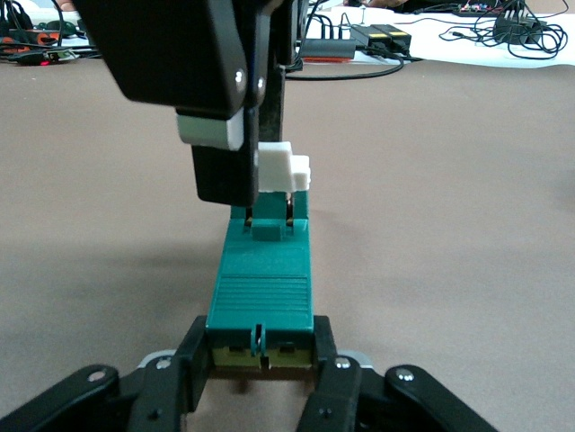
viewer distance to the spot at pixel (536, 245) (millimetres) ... 218
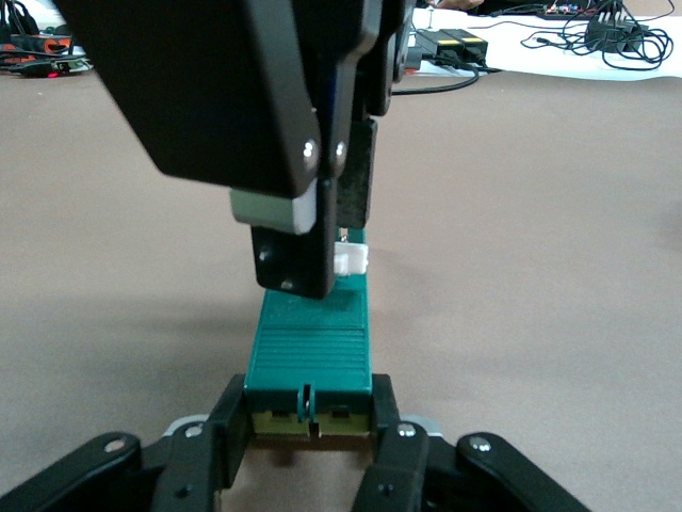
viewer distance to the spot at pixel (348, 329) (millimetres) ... 158
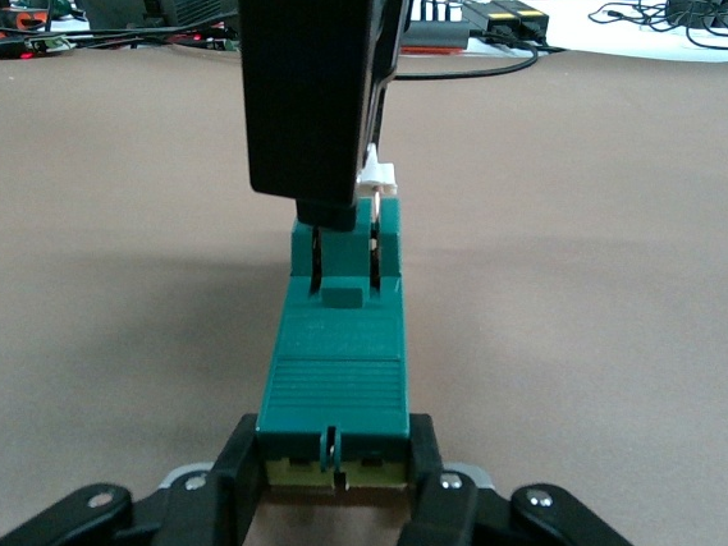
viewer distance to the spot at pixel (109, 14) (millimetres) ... 634
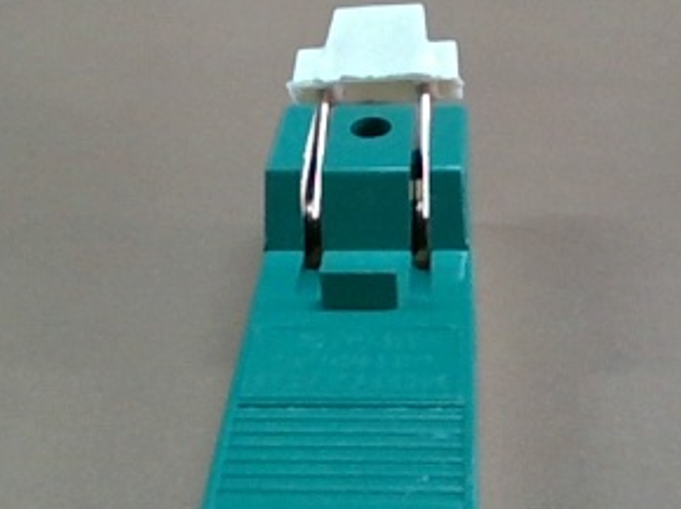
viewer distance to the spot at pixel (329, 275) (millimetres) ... 174
